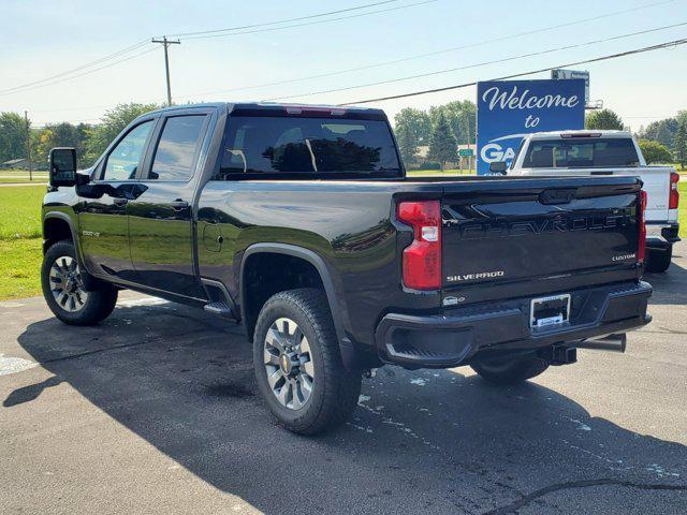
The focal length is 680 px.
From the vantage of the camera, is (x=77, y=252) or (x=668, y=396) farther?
(x=77, y=252)

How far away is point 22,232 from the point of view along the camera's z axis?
17.0 meters

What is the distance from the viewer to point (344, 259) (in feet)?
11.8

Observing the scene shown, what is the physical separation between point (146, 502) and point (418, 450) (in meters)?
1.48

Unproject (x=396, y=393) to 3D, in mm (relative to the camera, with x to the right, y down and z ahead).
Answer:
(376, 960, 4836)

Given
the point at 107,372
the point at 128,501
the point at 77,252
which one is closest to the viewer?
the point at 128,501

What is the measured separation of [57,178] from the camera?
607cm

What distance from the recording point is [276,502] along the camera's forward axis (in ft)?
10.6

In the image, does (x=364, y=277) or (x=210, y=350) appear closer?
(x=364, y=277)

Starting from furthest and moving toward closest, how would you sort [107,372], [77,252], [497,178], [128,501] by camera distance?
1. [77,252]
2. [107,372]
3. [497,178]
4. [128,501]

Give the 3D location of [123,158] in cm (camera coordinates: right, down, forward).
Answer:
(-190, -86, 591)

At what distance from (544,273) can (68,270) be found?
496 centimetres

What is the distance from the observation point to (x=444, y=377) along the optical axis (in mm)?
5219

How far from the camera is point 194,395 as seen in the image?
4.82 m

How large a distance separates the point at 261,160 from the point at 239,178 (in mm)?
254

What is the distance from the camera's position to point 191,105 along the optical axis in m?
5.26

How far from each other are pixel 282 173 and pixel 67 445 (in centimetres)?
236

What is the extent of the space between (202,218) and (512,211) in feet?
7.15

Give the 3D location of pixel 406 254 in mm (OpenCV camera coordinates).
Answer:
(304, -13, 3309)

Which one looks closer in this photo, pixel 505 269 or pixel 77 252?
pixel 505 269

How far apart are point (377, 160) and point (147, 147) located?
1886 mm

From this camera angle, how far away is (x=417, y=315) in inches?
130

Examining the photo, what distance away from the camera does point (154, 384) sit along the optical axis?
16.6 feet
